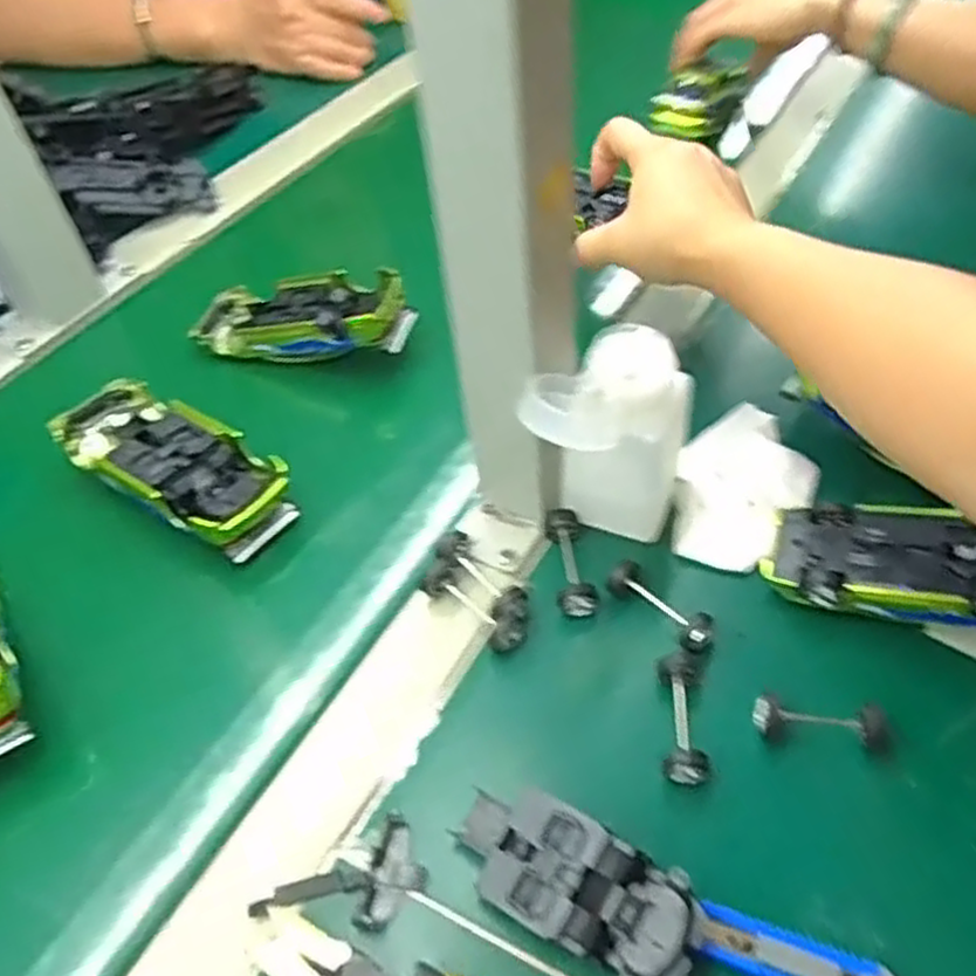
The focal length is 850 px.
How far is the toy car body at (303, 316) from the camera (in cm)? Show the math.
Endpoints: (190, 337), (416, 312)
Real size ≈ 14.1 cm
Size in the image = √((416 − 190)² + (337 − 312)²) = 227 px
Distance = focal length × real size ÷ size in the image = 850 × 14.1 ÷ 227 = 52.8 cm
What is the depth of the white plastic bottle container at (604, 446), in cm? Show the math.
Endpoints: (629, 324), (630, 540)
Real size ≈ 10.4 cm
Size in the image = √((630 − 629)² + (540 − 324)²) = 216 px
Distance = focal length × real size ÷ size in the image = 850 × 10.4 ÷ 216 = 40.9 cm
